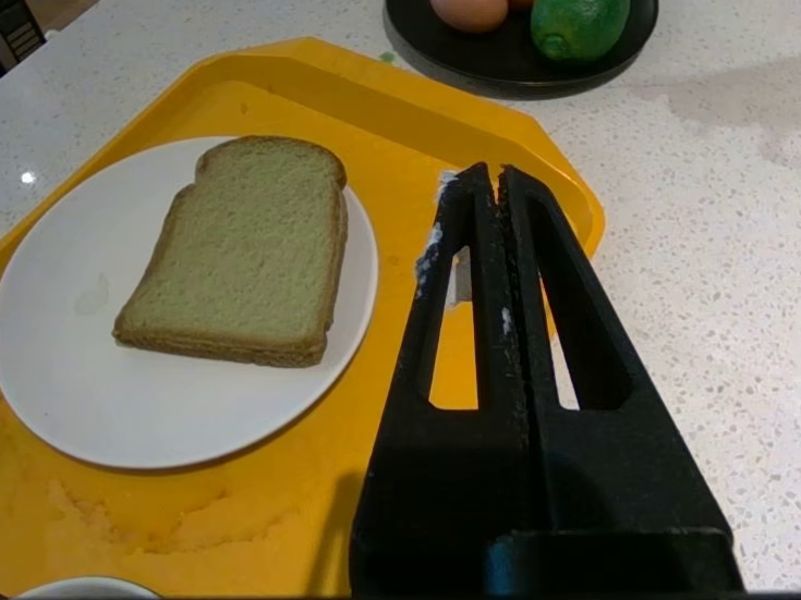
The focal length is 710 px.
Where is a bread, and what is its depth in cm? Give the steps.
Pixel: (243, 247)
Edge pixels: (159, 233), (341, 266)
Size in the image = sqrt((341 - 159)^2 + (266 - 233)^2) = 185 px
True size ≈ 10.5 cm
Distance from the camera = focal length * true size / size in the image = 710 * 10.5 / 185 = 40.3 cm
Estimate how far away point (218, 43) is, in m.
0.53
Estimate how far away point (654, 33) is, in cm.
53.4
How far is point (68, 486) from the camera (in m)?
0.34
